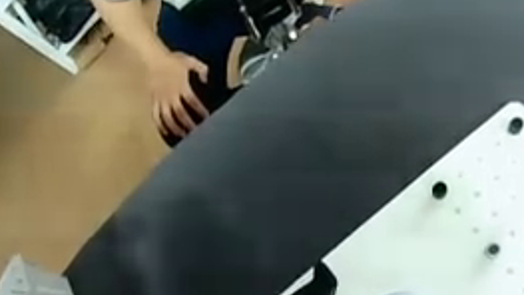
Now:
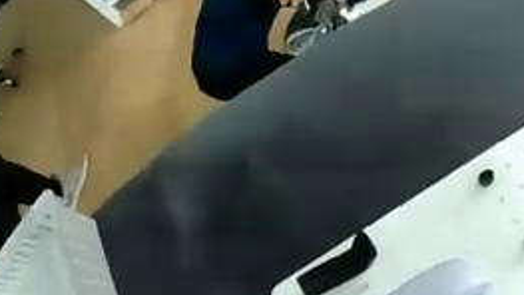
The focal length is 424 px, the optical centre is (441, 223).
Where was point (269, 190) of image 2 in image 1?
[227, 229]
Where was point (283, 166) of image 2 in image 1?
[238, 203]
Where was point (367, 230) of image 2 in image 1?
[325, 259]
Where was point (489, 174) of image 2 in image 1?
[441, 186]
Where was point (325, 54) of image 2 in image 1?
[267, 85]
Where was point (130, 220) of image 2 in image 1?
[98, 277]
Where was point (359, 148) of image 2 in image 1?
[310, 176]
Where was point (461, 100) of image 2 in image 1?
[406, 114]
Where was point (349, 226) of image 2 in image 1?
[309, 257]
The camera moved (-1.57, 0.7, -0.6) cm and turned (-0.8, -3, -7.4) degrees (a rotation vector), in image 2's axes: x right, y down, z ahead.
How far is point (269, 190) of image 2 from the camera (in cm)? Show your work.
Match in image 1: (227, 229)
Lens distortion: too large to triangulate
Estimated depth ~ 34.9 cm
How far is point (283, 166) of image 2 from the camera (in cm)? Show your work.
Match in image 1: (238, 203)
Lens distortion: too large to triangulate
Estimated depth ~ 35.1 cm
